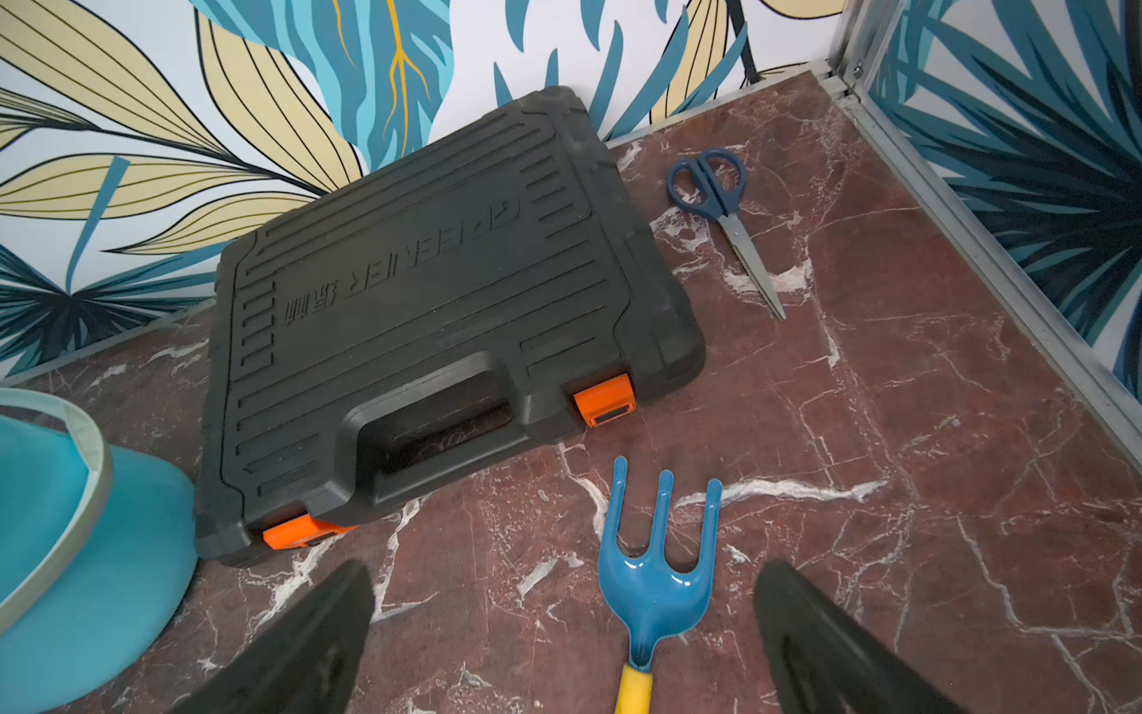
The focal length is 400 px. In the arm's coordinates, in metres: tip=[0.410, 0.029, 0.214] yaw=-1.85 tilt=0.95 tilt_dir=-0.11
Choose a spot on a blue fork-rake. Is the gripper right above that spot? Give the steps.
Blue fork-rake: pixel (660, 598)
Spot straight below the gripper: (631, 574)
Error right in the image ≈ 0.018 m
Error up in the image ≈ -0.012 m
Image right, in the arm's axes = (cos(yaw), sin(yaw)) = (cos(-1.85), sin(-1.85)) = (-0.276, -0.961)
Image up, in the arm's axes = (-sin(yaw), cos(yaw)) = (0.961, -0.276)
Move = error right × image right + error up × image up = 0.018 × (-0.276, -0.961) + (-0.012) × (0.961, -0.276) = (-0.017, -0.014) m
New position = tip + move = (0.410, 0.029) + (-0.017, -0.014) = (0.393, 0.015) m
Distance to move = √((-0.017)² + (-0.014)²) = 0.022 m
Lined up (within 0.02 m)? 0.022 ≥ 0.02, so no
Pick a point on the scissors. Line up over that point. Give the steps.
Scissors: pixel (719, 199)
Spot straight below the gripper: (631, 574)
Error right in the image ≈ 0.098 m
Error up in the image ≈ 0.272 m
Image right, in the arm's axes = (cos(yaw), sin(yaw)) = (cos(-1.85), sin(-1.85)) = (-0.276, -0.961)
Image up, in the arm's axes = (-sin(yaw), cos(yaw)) = (0.961, -0.276)
Move = error right × image right + error up × image up = 0.098 × (-0.276, -0.961) + 0.272 × (0.961, -0.276) = (0.234, -0.169) m
New position = tip + move = (0.410, 0.029) + (0.234, -0.169) = (0.644, -0.140) m
Distance to move = √(0.234² + (-0.169)²) = 0.289 m
Lined up before moving (within 0.02 m)? 0.289 ≥ 0.02, so no
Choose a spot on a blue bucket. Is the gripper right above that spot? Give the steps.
Blue bucket: pixel (97, 536)
Spot straight below the gripper: (631, 574)
Error right in the image ≈ -0.328 m
Error up in the image ≈ 0.017 m
Image right, in the arm's axes = (cos(yaw), sin(yaw)) = (cos(-1.85), sin(-1.85)) = (-0.276, -0.961)
Image up, in the arm's axes = (-sin(yaw), cos(yaw)) = (0.961, -0.276)
Move = error right × image right + error up × image up = -0.328 × (-0.276, -0.961) + 0.017 × (0.961, -0.276) = (0.107, 0.311) m
New position = tip + move = (0.410, 0.029) + (0.107, 0.311) = (0.517, 0.340) m
Distance to move = √(0.107² + 0.311²) = 0.329 m
Lined up (within 0.02 m)? 0.329 ≥ 0.02, so no
